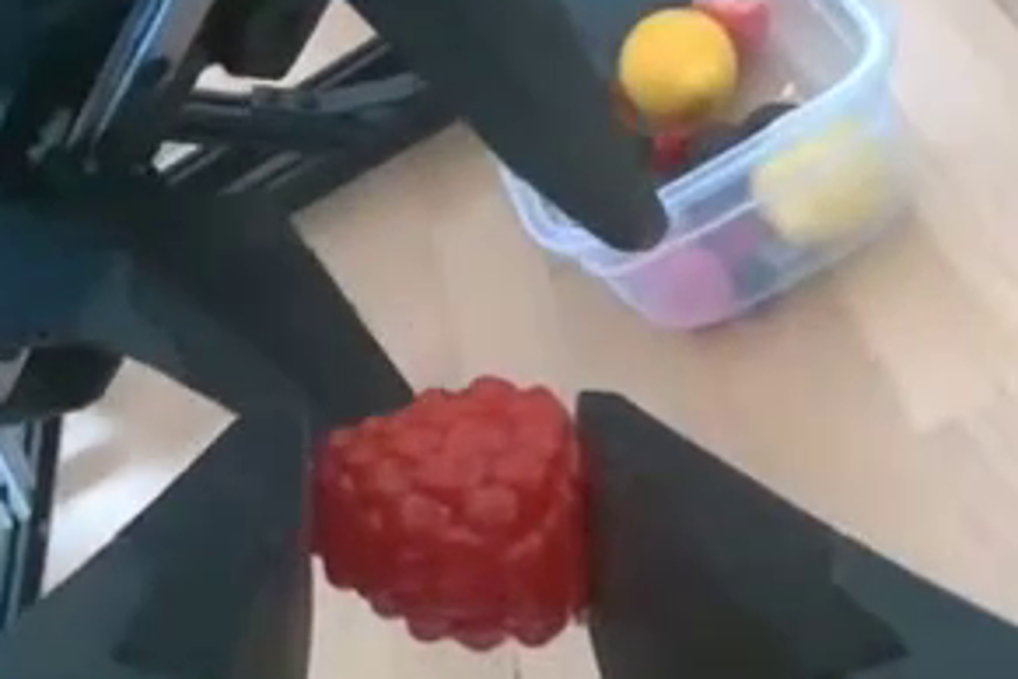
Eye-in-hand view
If the lemon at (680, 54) is dragged toward the berry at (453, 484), which side of the lemon trails, right or left?
[1] right
[2] left
Answer:
1
A vertical partition drawn in the image halfway between the berry and the lemon splits the picture in two. Which part holds the lemon: right or left?
[1] right
[2] left
Answer:
1
Were the two exactly the same model, which would appear bigger in this gripper's view, the lemon or the berry?
[1] the berry
[2] the lemon
Answer:
1
A curtain is lowered over the photo from its top edge. Which of the berry or the lemon gets covered first?
[1] the lemon
[2] the berry
Answer:
1
A time-of-flight sensor at the camera times light round trips. Which gives the shorter round trip: the lemon or the berry?
[1] the berry
[2] the lemon
Answer:
1
